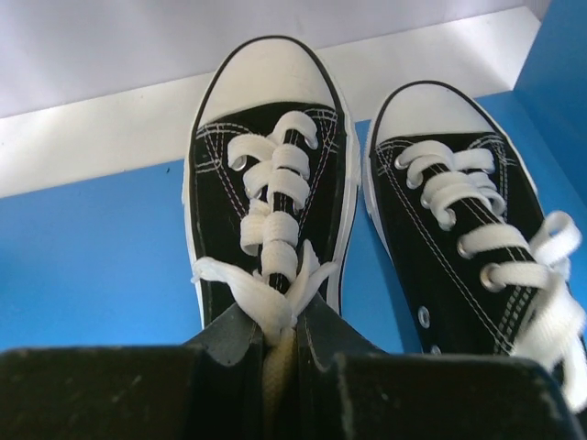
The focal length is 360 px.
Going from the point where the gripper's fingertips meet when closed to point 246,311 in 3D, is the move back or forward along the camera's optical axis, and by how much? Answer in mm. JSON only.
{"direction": "back", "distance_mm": 55}

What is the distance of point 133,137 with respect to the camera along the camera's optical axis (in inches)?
12.46

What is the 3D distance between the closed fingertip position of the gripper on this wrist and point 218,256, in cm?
2.8

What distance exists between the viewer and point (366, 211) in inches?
9.05

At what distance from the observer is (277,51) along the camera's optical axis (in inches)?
6.74

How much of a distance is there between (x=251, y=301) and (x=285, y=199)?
0.157ft

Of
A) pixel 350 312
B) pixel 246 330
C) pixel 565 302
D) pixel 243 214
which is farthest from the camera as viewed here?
pixel 350 312

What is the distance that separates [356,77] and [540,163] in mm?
157

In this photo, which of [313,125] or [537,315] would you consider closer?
[537,315]

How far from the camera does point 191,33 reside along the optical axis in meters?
0.32

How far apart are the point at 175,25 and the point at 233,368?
34.0 cm

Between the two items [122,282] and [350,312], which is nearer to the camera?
[350,312]

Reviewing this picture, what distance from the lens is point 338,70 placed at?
315mm

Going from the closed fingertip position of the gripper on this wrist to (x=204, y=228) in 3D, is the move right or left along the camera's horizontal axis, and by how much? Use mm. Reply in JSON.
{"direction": "left", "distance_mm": 35}

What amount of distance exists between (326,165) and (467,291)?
2.93 inches

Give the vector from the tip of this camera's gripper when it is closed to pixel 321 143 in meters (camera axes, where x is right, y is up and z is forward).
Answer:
(0.016, 0.054, 0.005)

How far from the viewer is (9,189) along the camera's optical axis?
0.31 metres

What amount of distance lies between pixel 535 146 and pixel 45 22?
0.39 m

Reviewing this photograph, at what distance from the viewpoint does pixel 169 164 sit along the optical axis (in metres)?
0.28

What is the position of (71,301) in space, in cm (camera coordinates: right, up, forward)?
(-14.7, -5.1, 23.5)

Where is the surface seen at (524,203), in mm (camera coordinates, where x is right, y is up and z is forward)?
(112, 10, 172)

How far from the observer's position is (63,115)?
0.35 metres

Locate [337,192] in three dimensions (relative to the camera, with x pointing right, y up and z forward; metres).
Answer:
(0.018, 0.012, 0.149)

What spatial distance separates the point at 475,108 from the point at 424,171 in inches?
3.02

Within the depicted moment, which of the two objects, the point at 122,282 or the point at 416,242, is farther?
the point at 122,282

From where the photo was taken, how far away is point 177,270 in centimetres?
23.2

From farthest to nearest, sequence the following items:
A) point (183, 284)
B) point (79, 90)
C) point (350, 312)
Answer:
point (79, 90)
point (183, 284)
point (350, 312)
